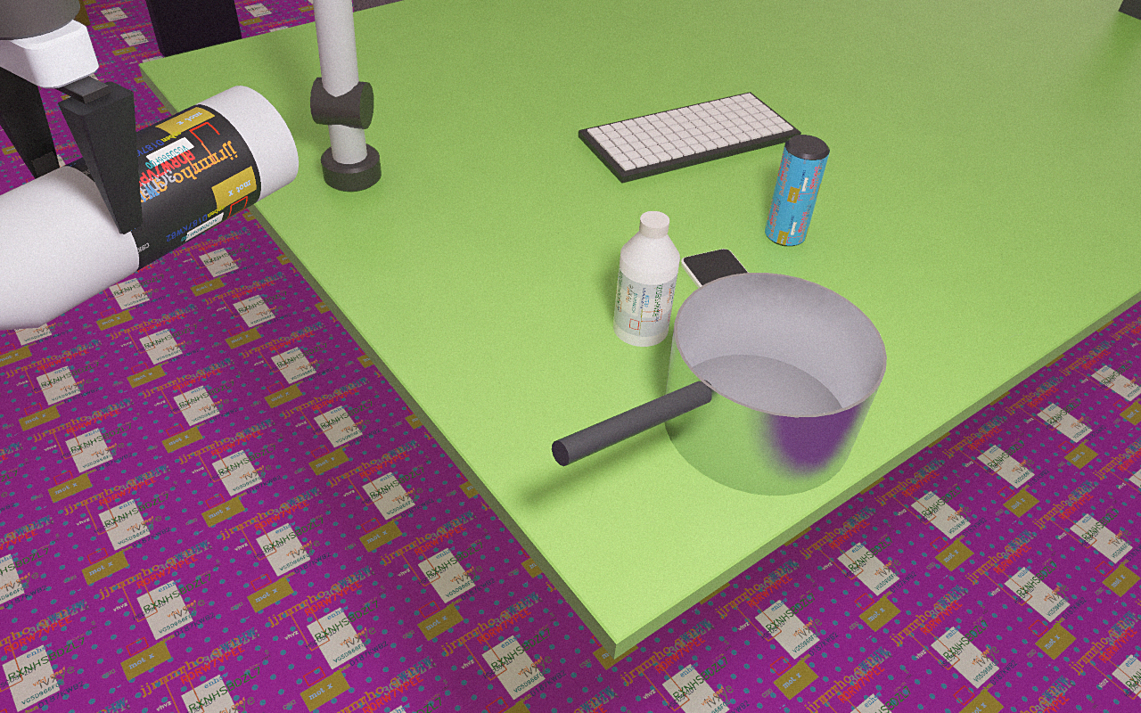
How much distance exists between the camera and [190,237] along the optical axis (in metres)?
0.712

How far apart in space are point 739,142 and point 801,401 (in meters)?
0.499

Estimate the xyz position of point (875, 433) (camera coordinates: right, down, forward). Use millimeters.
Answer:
(314, 79, 950)

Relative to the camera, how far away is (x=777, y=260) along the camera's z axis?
1152mm

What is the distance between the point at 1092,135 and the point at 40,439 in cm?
209.7

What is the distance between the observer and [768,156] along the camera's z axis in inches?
52.24

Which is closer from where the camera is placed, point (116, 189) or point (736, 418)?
point (116, 189)

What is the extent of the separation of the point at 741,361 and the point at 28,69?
2.324 feet

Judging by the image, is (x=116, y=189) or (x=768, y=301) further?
(x=768, y=301)

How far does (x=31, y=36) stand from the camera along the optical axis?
55.5 cm

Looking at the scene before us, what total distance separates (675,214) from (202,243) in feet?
5.693

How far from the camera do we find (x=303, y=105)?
53.93 inches

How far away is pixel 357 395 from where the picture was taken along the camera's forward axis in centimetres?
214.1

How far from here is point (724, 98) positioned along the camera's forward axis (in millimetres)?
1415

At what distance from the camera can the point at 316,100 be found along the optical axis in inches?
44.81

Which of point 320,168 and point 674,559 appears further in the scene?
point 320,168

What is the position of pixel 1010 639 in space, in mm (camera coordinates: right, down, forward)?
(838, 539, 1764)
